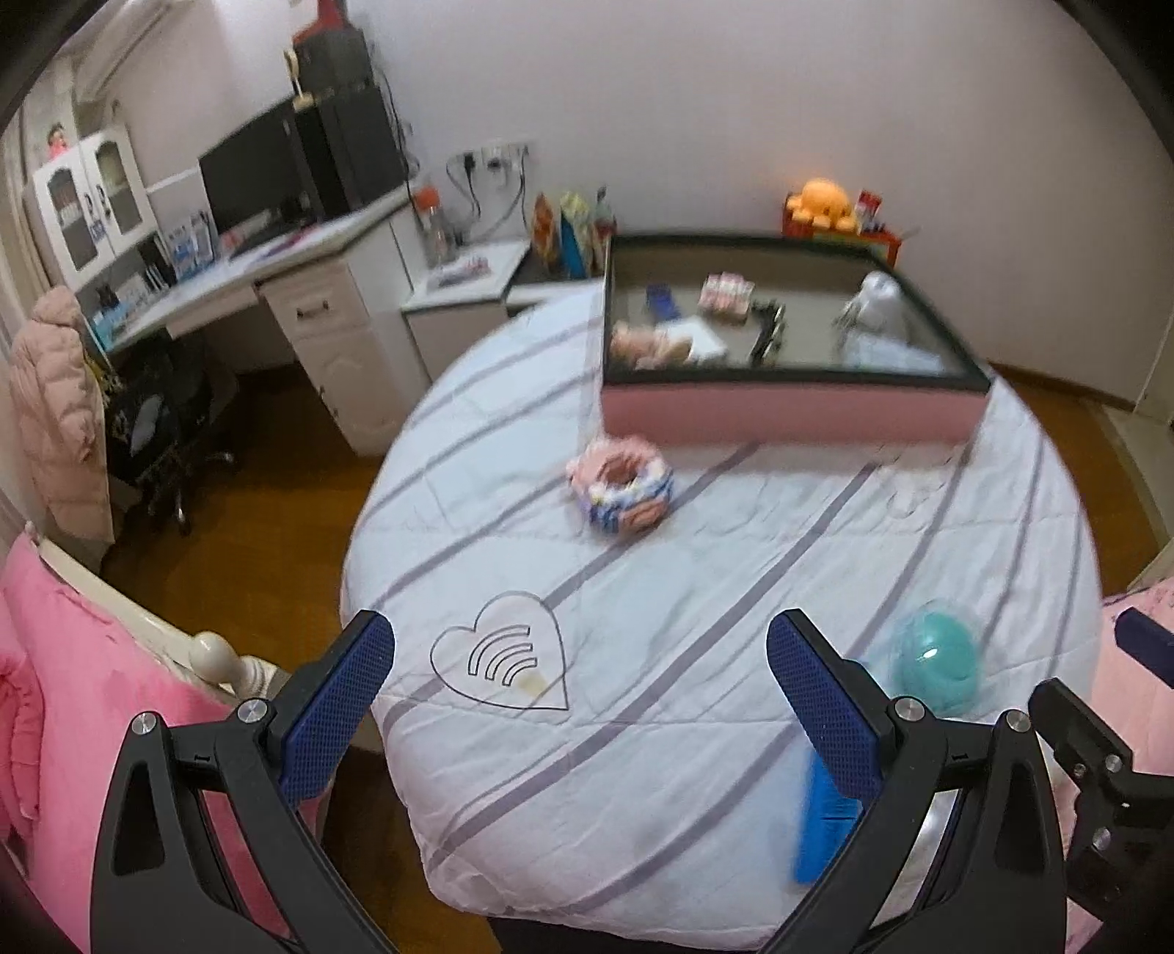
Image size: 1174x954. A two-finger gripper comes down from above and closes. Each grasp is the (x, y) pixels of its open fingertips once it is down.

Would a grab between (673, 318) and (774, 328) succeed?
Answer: No

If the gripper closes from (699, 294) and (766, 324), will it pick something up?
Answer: Yes

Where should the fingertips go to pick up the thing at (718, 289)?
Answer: [[676, 304], [773, 315]]

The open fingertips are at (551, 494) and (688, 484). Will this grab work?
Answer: Yes

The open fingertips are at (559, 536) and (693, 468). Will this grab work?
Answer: Yes

